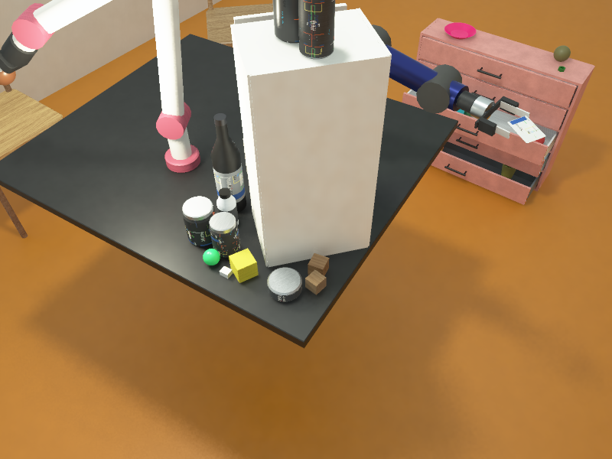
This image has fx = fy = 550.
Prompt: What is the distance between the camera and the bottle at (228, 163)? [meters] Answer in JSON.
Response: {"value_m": 1.40}

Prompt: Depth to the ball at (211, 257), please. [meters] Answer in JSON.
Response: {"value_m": 1.38}

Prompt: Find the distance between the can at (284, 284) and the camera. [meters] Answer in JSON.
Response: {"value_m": 1.32}

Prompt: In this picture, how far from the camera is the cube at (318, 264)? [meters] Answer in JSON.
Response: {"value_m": 1.35}

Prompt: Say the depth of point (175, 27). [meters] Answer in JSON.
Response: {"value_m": 1.33}

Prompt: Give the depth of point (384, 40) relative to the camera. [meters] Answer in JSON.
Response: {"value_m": 1.44}

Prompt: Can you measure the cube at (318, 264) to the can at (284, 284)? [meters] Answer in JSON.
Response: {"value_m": 0.10}

